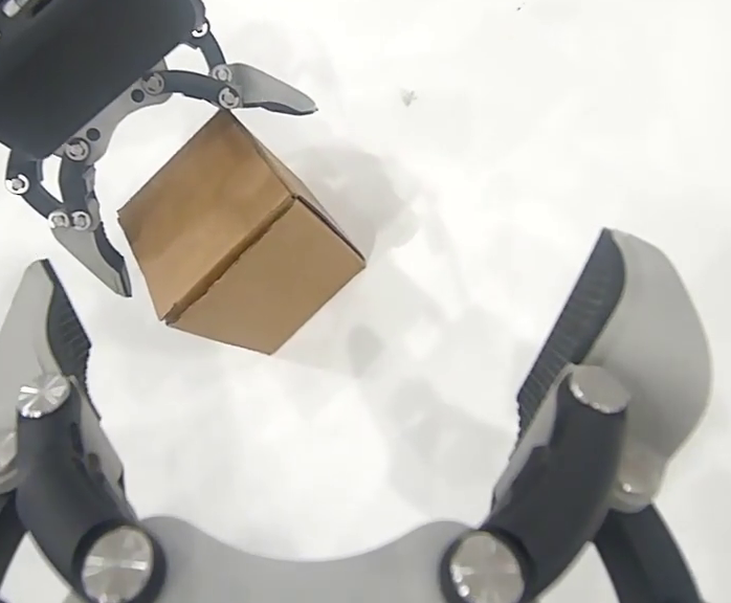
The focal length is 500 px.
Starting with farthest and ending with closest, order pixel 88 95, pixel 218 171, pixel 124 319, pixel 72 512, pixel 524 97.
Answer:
pixel 124 319 > pixel 524 97 > pixel 218 171 > pixel 88 95 > pixel 72 512

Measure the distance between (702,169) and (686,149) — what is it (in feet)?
0.038

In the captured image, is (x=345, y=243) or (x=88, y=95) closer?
(x=88, y=95)

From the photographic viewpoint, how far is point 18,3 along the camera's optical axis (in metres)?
0.104

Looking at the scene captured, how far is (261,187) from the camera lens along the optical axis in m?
0.212

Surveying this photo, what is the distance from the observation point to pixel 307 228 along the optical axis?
0.732 ft

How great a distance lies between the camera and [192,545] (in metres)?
0.064

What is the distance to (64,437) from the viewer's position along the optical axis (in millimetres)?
75

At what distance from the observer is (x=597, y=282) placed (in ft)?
0.318

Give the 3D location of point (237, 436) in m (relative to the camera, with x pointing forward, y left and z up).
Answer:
(0.284, 0.067, -0.073)

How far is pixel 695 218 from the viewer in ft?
0.737

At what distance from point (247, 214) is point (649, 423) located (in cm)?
16.4

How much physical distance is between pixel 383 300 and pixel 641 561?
0.193m

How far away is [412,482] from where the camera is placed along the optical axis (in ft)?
0.797

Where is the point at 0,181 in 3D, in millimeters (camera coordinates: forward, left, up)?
(461, 372, 121)

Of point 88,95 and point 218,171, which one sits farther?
point 218,171

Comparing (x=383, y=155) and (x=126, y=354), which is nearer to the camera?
(x=383, y=155)

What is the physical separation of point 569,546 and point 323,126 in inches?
11.29

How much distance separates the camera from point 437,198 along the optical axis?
0.272m

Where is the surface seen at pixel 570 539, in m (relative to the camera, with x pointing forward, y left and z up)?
(0.072, -0.026, -0.030)

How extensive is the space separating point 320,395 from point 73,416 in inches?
7.70

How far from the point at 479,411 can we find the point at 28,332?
19.3 cm

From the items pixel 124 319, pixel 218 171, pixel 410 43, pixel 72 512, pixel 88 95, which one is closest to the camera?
pixel 72 512
